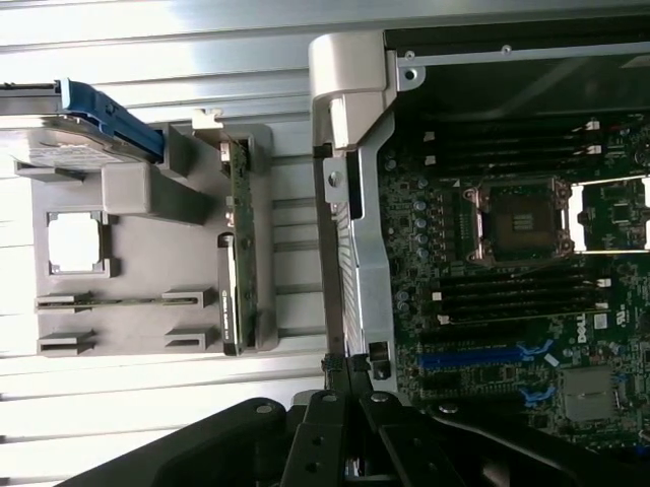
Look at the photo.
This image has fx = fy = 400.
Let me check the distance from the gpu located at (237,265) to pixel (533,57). About 22.0 centimetres
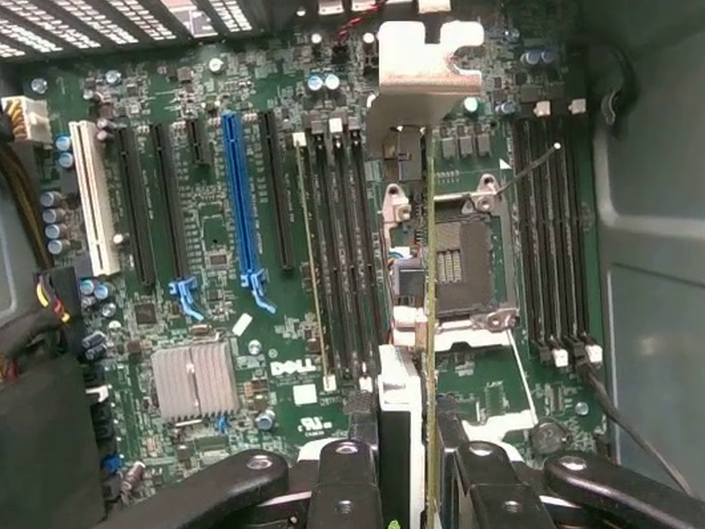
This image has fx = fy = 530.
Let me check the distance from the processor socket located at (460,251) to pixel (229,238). About 13.6 centimetres
